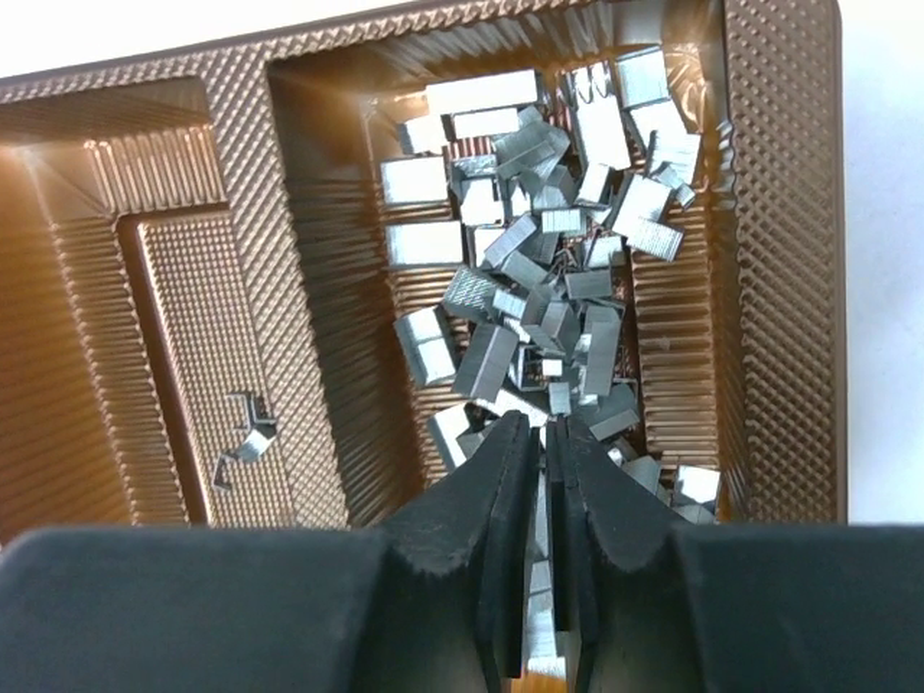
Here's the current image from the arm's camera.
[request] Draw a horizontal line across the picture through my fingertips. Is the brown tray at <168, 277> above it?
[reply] Yes.
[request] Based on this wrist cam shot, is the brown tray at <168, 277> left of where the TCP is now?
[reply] Yes.
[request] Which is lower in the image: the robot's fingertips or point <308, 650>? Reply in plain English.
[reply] Point <308, 650> is lower in the image.
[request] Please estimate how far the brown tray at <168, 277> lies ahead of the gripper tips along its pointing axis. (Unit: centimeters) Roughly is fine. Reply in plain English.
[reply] The forward offset of the brown tray at <168, 277> from the gripper's fingertips along the approach axis is 6 centimeters.
